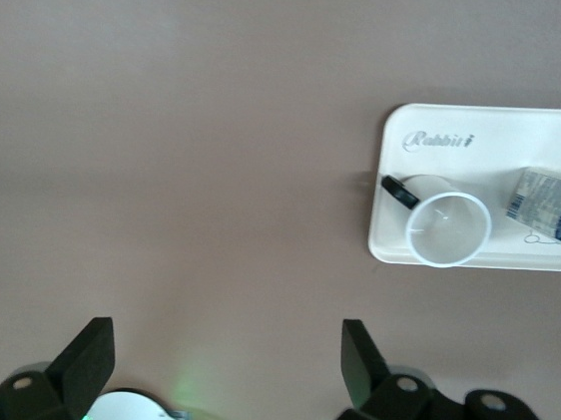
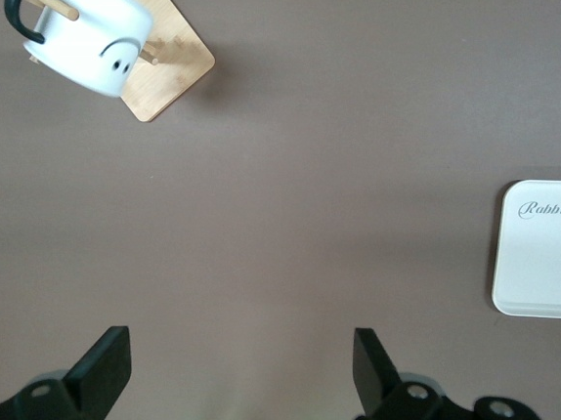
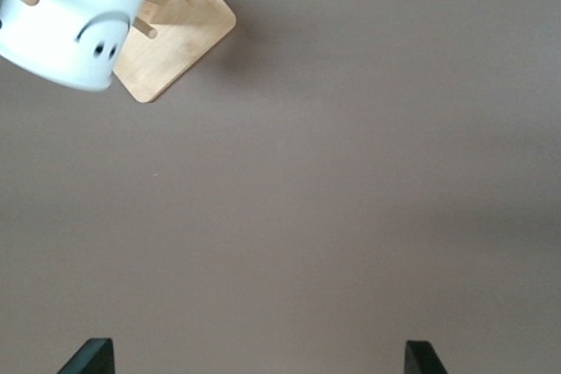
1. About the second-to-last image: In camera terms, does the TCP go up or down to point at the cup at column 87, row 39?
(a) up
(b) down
(a)
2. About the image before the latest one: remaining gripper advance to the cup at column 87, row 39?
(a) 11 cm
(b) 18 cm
(b)
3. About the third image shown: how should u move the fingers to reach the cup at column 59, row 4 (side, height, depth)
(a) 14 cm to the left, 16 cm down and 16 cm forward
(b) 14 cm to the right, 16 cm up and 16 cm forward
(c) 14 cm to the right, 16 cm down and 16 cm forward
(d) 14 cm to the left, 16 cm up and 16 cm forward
(d)
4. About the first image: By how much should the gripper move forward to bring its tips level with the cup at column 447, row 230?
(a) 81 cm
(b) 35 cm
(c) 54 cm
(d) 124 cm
(b)
